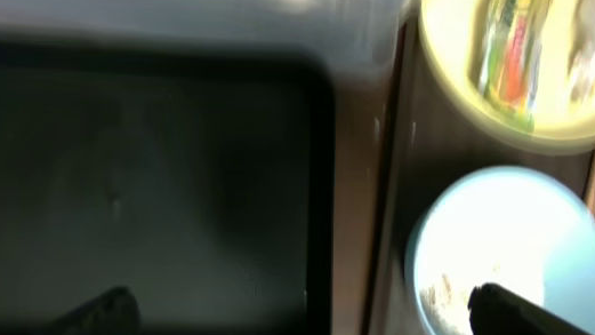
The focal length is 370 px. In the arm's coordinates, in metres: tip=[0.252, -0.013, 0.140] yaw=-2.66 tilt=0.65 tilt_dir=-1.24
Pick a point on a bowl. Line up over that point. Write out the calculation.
Bowl: pixel (508, 216)
Going straight down, the gripper lands at: (272, 268)
Offset right in the image ~ 0.155 m
Offset up in the image ~ 0.035 m
Image right, in the arm's axes = (cos(yaw), sin(yaw)) = (cos(-2.66), sin(-2.66)) = (-0.886, -0.463)
Image up, in the arm's axes = (-sin(yaw), cos(yaw)) = (0.463, -0.886)
Move = offset right * image right + offset up * image up = 0.155 * (-0.886, -0.463) + 0.035 * (0.463, -0.886) = (-0.121, -0.103) m
Goal = tip + move = (0.252, -0.013) + (-0.121, -0.103) = (0.131, -0.116) m
Length of the move = sqrt((-0.121)**2 + (-0.103)**2) = 0.159 m
Lined up to begin with (within 0.02 m)? 0.159 >= 0.02, so no
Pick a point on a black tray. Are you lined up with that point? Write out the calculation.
Black tray: pixel (79, 210)
Going straight down, the gripper lands at: (272, 268)
Offset right in the image ~ -0.122 m
Offset up in the image ~ 0.034 m
Image right, in the arm's axes = (cos(yaw), sin(yaw)) = (cos(-2.66), sin(-2.66)) = (-0.886, -0.463)
Image up, in the arm's axes = (-sin(yaw), cos(yaw)) = (0.463, -0.886)
Move = offset right * image right + offset up * image up = -0.122 * (-0.886, -0.463) + 0.034 * (0.463, -0.886) = (0.124, 0.026) m
Goal = tip + move = (0.252, -0.013) + (0.124, 0.026) = (0.376, 0.013) m
Length of the move = sqrt(0.124**2 + 0.026**2) = 0.127 m
Lined up (within 0.02 m)? 0.127 >= 0.02, so no
